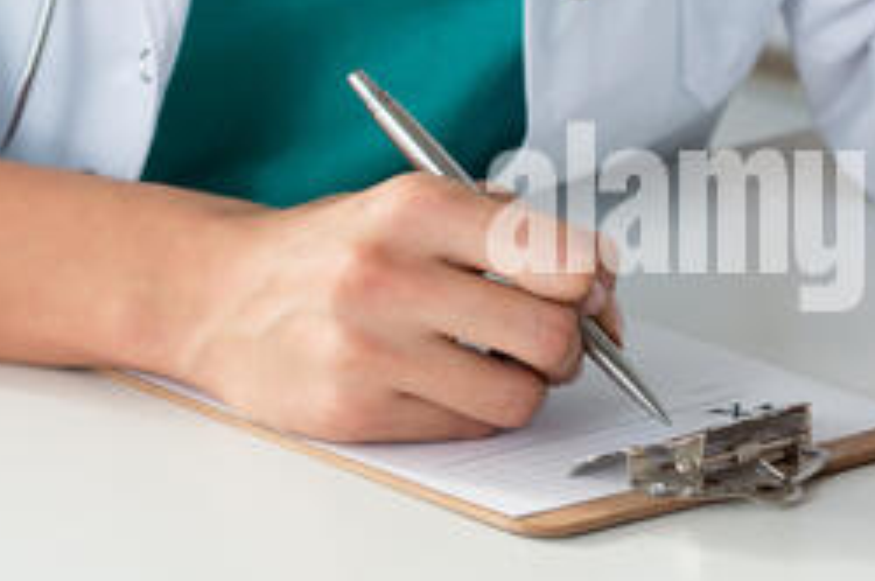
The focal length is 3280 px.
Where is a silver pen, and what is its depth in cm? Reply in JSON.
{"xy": [456, 173], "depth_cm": 98.9}
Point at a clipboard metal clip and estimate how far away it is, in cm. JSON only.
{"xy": [726, 460], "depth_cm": 93.5}
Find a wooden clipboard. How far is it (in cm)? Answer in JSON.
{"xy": [575, 512], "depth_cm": 90.8}
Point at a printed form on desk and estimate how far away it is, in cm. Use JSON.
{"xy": [603, 428], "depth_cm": 97.1}
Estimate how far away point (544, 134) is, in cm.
121.6
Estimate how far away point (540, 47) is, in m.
1.18
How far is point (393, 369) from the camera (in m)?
0.94
